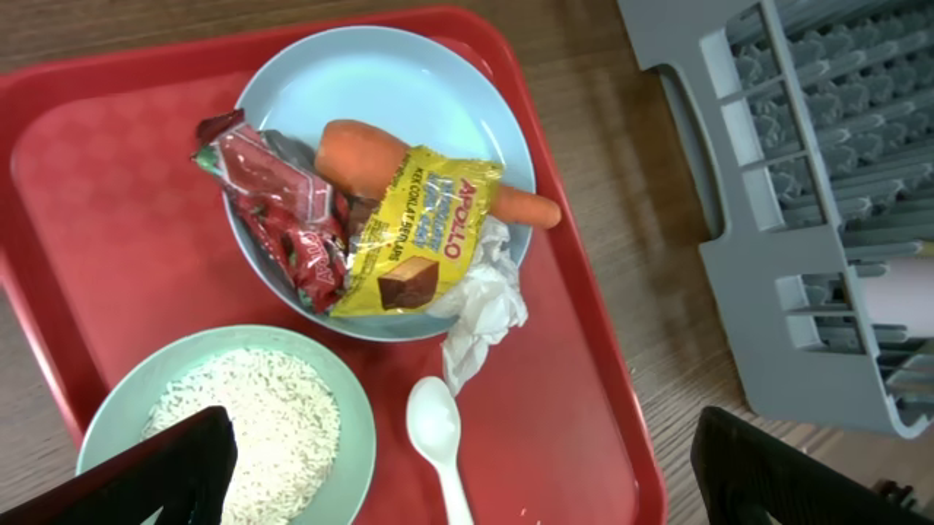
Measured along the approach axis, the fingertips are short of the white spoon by 5.6 in.
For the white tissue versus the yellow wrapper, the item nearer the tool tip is the yellow wrapper.
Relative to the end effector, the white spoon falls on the left.
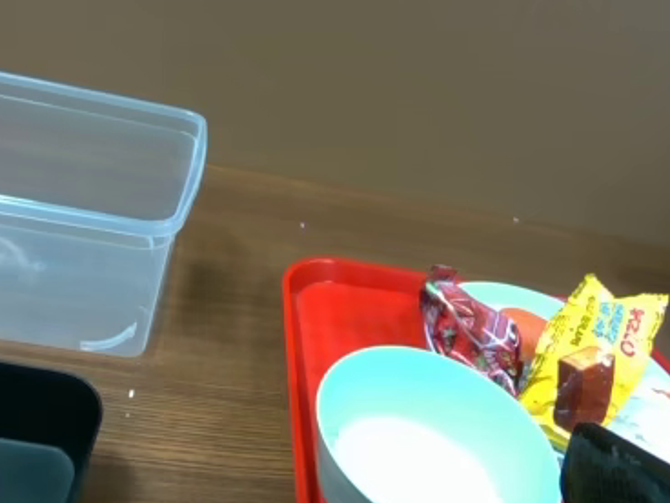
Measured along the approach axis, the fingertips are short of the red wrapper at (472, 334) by 9.8 in.
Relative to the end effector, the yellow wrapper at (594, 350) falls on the right.
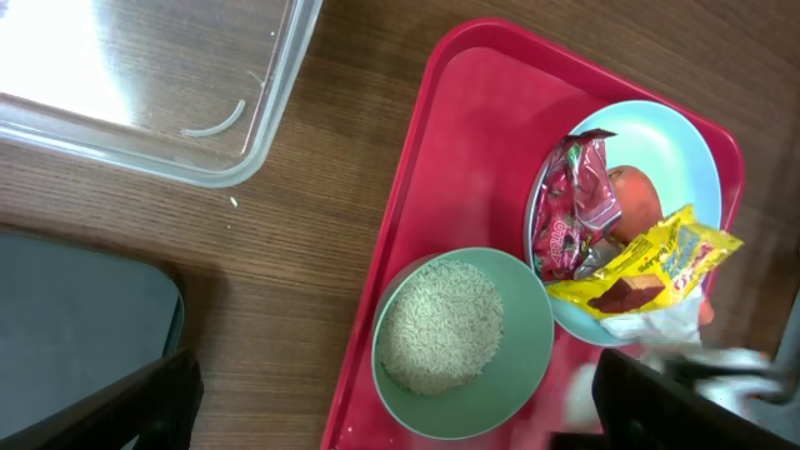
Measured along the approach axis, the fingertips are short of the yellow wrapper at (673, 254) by 5.6 in.
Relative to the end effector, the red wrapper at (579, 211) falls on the right.
